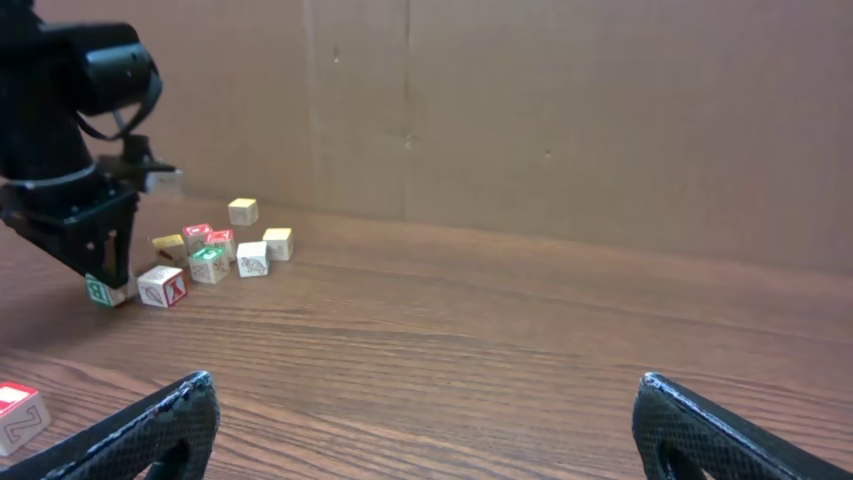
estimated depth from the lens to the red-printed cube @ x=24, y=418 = 11.4 in
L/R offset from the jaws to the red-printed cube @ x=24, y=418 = left by 10.6 in
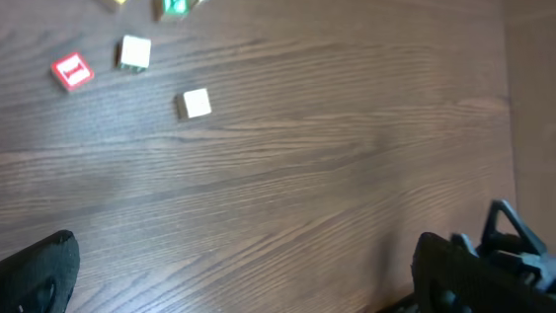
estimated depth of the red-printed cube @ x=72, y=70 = 12.6 in
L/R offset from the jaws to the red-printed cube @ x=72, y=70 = left by 6.6 in
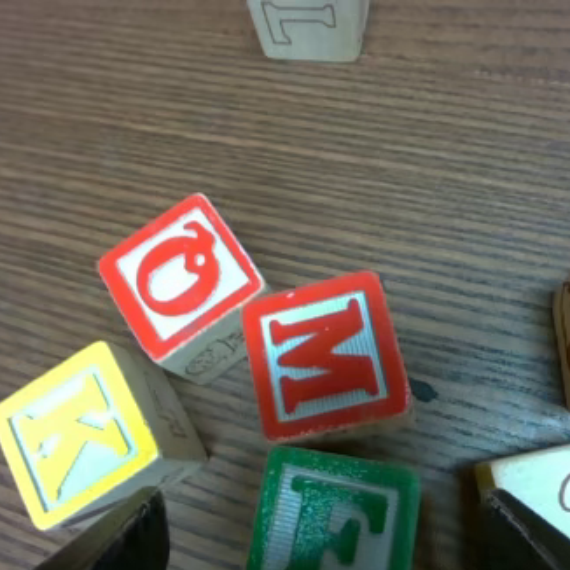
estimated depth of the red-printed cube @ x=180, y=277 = 4.9 in
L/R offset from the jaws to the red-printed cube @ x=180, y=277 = left by 1.2 in
